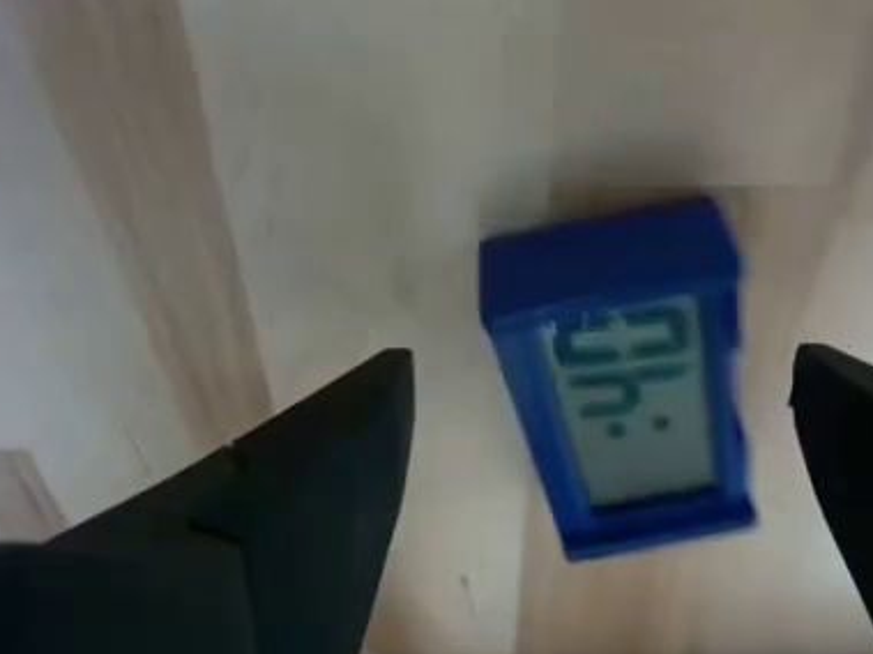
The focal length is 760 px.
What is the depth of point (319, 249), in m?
0.110
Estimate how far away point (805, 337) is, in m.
0.127
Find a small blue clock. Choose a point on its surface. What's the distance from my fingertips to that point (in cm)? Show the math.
Where the fingertips would meet: at (622, 386), depth ~ 10.9 cm
Small blue clock: at (627, 404), depth ~ 11.3 cm
Ahead = object depth - fingertip depth = 11.3 - 10.9 = 0.4 cm
Right of the fingertips ~ 0.1 cm
Down from the fingertips ~ 0.3 cm
Distance = sqrt(ahead**2 + right**2 + down**2) = sqrt(0.4**2 + 0.1**2 + 0.3**2) = 0.5 cm
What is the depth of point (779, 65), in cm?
9.7
